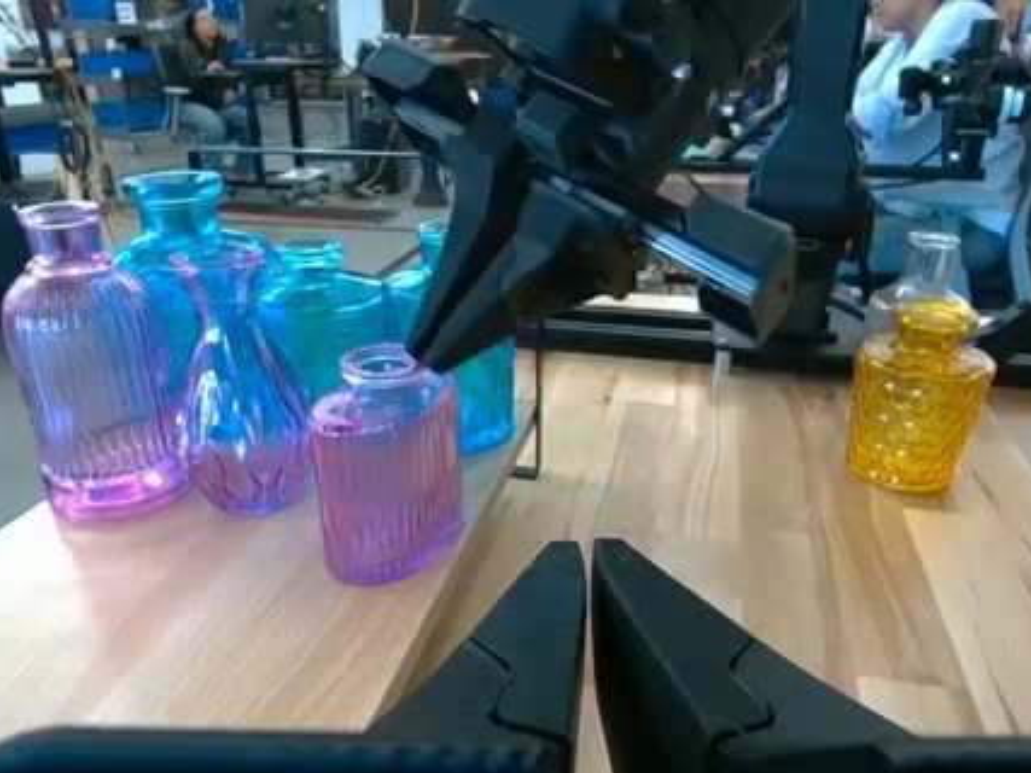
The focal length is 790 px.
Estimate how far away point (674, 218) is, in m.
0.25
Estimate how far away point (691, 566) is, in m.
0.39
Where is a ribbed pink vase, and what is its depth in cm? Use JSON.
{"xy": [387, 465], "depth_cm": 29.8}
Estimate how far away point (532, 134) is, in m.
0.27
